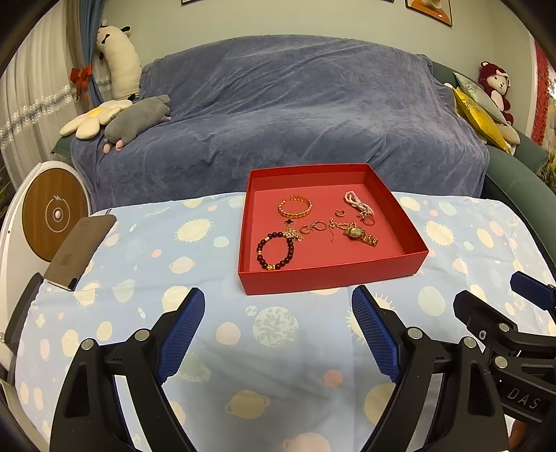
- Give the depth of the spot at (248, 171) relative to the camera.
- 32 inches
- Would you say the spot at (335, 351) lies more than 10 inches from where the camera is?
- No
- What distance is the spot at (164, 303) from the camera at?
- 10 inches
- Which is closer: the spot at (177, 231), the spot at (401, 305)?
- The spot at (401, 305)
